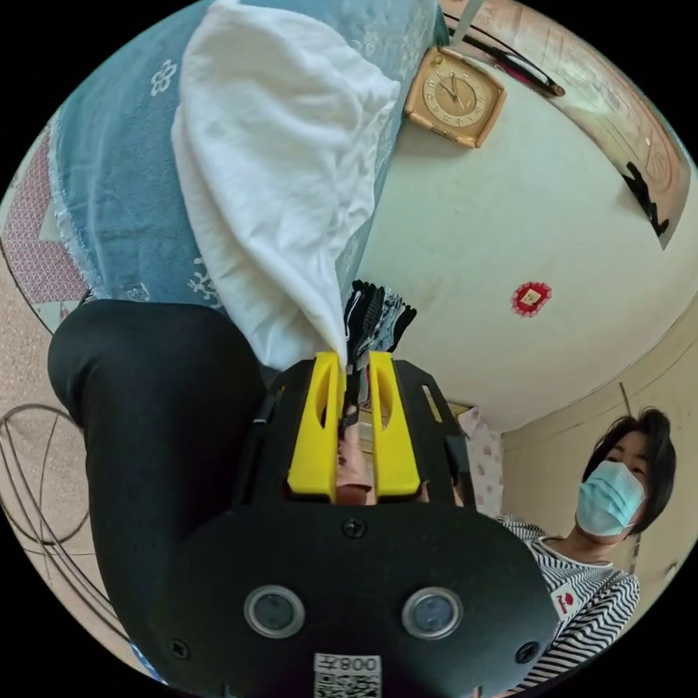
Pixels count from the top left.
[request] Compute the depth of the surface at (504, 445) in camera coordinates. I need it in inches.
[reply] 124.9 in
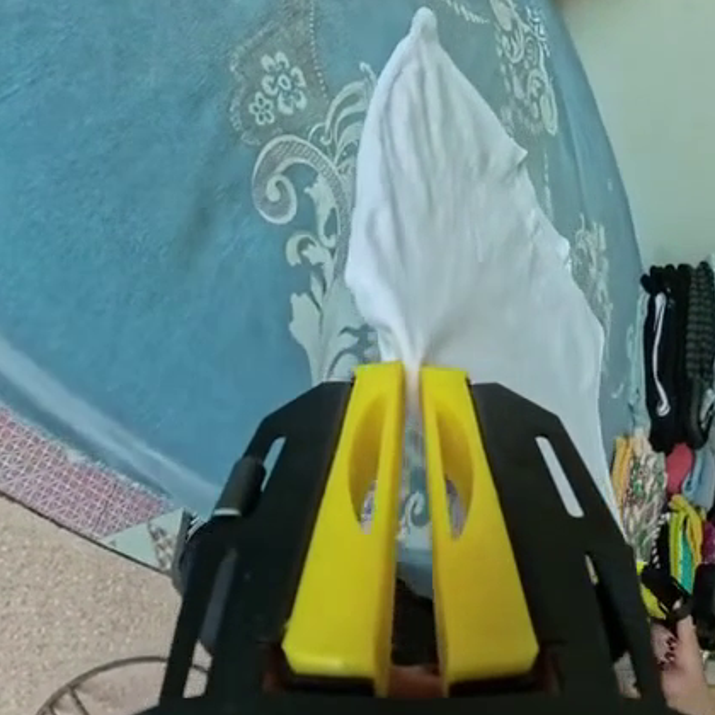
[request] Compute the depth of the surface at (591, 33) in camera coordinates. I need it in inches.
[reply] 41.8 in
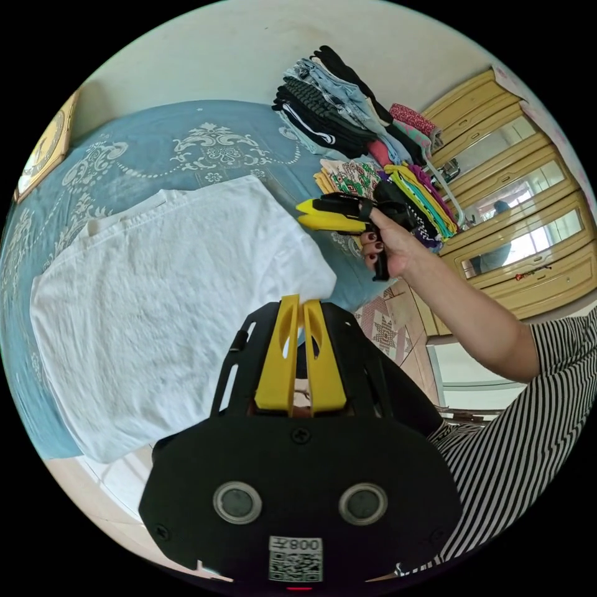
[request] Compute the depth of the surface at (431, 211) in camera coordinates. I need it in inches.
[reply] 26.4 in
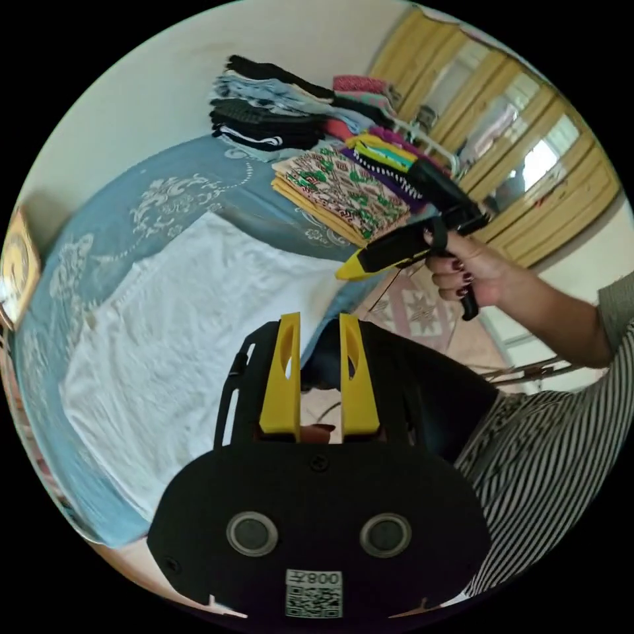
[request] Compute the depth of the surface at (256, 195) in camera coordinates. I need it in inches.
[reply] 21.8 in
